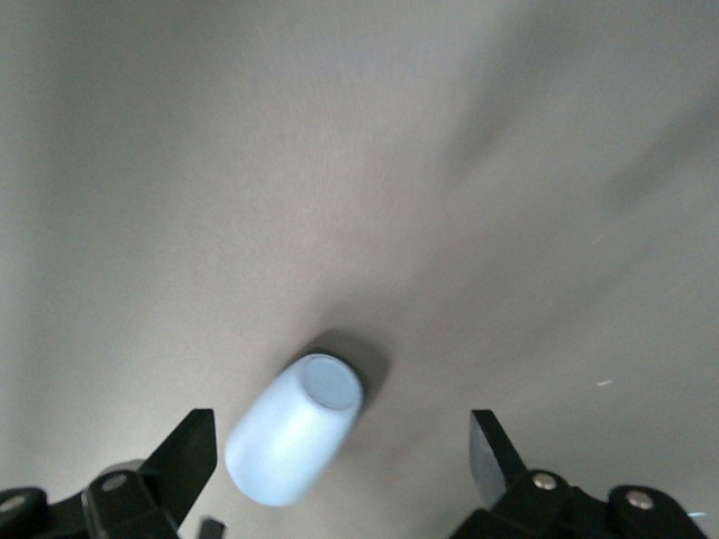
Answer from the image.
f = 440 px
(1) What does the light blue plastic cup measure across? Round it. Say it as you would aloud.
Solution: Seven centimetres
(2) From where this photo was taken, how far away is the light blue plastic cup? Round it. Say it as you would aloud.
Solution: Twenty-nine centimetres
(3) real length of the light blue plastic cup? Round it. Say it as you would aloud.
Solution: Eleven centimetres
